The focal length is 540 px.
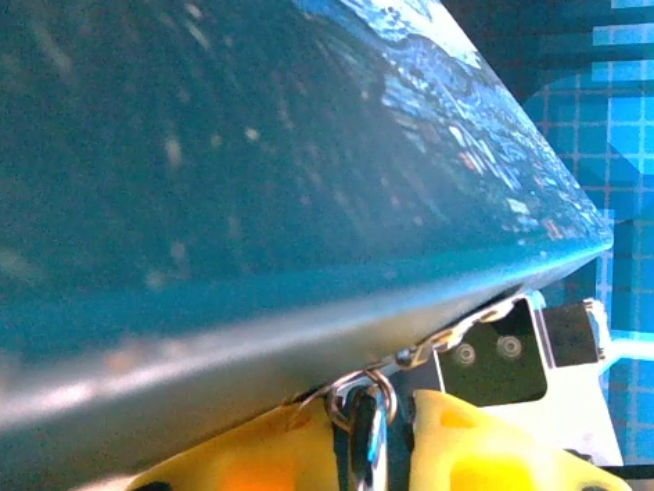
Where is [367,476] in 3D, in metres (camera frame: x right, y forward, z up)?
(0.005, 0.066, -0.028)

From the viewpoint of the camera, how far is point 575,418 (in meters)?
0.195

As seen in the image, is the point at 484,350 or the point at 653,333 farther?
the point at 653,333

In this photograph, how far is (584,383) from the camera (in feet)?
0.642

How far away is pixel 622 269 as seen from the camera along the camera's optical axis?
578mm

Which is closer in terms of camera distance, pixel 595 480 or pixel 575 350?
pixel 595 480

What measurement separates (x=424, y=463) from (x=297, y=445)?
0.017m

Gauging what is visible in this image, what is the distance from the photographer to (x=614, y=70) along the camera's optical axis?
59.0 centimetres

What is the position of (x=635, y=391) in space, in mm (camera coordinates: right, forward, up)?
(337, 568, -160)

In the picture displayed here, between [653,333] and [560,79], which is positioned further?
[560,79]

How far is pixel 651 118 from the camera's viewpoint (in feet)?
1.879

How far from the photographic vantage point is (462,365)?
8.13 inches

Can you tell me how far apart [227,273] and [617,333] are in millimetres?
632

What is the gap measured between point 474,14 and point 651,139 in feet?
0.854

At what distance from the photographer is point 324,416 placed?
0.275 ft

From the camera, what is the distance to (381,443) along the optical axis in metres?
0.072

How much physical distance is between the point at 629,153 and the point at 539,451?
0.615m

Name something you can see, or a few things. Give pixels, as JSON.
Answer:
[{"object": "little metal ring", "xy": [365, 386]}]
